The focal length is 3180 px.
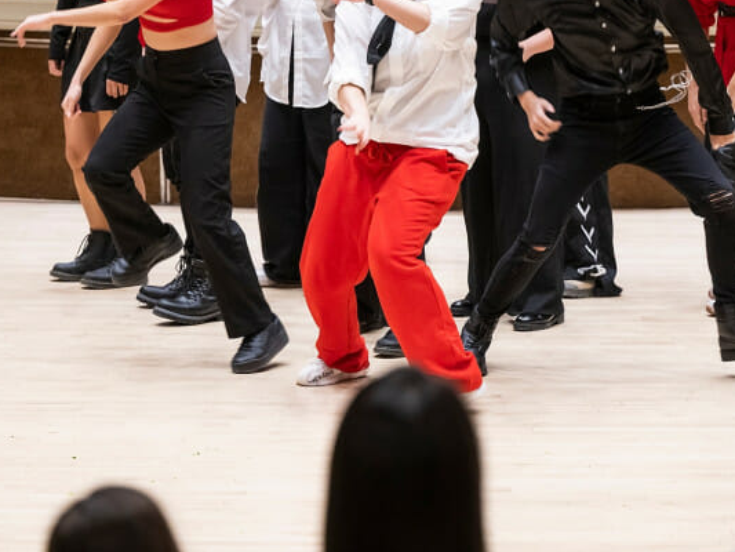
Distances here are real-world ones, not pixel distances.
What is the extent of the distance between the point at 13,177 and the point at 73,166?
224 centimetres

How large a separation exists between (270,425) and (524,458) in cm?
74

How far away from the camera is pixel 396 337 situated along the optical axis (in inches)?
327

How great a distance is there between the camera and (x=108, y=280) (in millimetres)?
10029

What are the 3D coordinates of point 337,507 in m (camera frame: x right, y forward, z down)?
(-0.03, 3.10, 0.22)

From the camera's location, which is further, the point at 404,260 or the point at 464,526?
the point at 404,260

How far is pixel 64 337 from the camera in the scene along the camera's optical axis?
9020mm

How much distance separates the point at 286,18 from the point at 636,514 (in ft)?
11.9

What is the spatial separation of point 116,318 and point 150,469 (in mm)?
2425

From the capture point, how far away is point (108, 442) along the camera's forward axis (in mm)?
7365

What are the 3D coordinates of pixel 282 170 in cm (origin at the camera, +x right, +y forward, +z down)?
(-27, 987, -33)

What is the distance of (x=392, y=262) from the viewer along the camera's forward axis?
24.8ft

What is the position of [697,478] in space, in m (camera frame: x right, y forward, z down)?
(0.71, 6.86, 0.44)

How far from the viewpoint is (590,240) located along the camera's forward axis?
988 centimetres

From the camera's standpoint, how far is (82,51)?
10.0 meters

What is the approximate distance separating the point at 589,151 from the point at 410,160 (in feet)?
1.62

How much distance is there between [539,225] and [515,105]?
110 cm

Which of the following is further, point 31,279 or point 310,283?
point 31,279

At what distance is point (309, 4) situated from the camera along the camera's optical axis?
9701 millimetres

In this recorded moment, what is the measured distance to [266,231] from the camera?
397 inches

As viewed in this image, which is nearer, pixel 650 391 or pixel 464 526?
pixel 464 526

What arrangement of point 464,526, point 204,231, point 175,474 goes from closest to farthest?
point 464,526
point 175,474
point 204,231

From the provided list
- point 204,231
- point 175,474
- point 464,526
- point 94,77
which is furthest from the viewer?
point 94,77
